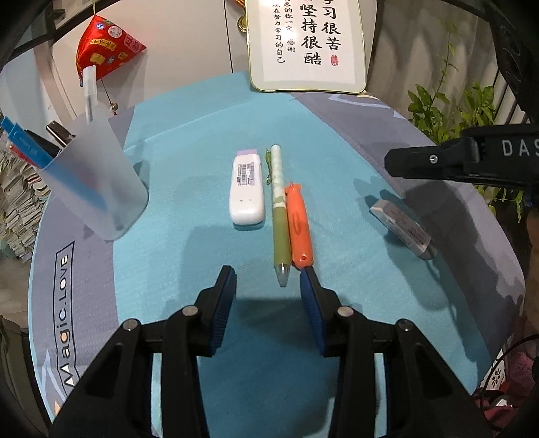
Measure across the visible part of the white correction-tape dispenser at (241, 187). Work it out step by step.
Real size: about 2.3 cm
Opposite edges: (230, 188), (263, 186)
Size in the image = sqrt((263 - 230)^2 + (188 - 186)^2) = 33 px
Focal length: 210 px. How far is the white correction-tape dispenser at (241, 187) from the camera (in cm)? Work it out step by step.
Depth = focal length * real size / size in the image = 210 * 2.3 / 33 = 14.6 cm
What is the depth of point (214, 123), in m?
0.227
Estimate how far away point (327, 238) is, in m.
0.139
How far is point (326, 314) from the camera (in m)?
0.072
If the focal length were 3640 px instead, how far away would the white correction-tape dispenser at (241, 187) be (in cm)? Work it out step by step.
Depth = focal length * real size / size in the image = 3640 * 2.3 / 33 = 253.7 cm
